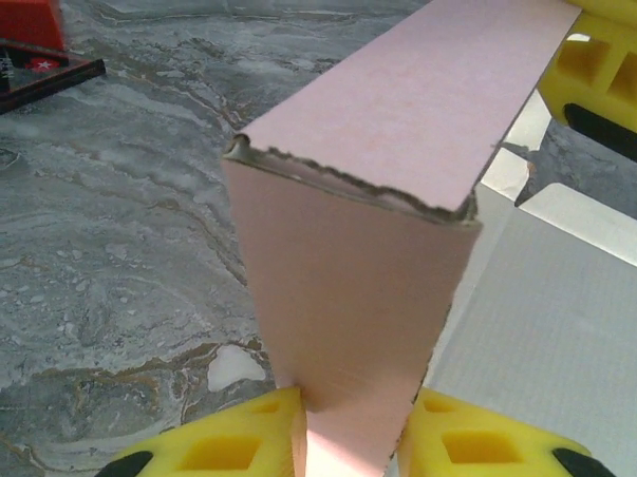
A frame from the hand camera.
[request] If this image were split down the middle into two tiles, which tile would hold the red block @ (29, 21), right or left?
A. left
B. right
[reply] A
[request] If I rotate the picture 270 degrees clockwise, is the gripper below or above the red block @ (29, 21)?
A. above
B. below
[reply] A
